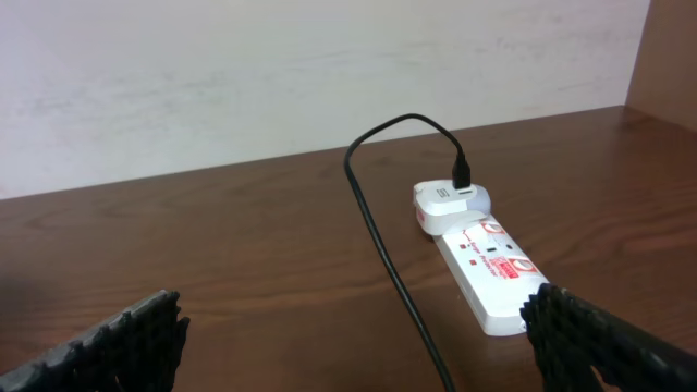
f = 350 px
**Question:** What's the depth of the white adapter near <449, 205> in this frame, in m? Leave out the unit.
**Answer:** 0.357

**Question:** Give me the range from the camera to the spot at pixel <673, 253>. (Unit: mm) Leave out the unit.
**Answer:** 317

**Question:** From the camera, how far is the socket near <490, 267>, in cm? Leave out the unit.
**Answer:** 29.8

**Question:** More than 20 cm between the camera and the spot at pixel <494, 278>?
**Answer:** Yes.

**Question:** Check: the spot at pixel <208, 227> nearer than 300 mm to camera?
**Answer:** No.

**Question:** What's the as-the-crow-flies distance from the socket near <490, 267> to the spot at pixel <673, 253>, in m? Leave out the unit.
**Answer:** 0.175

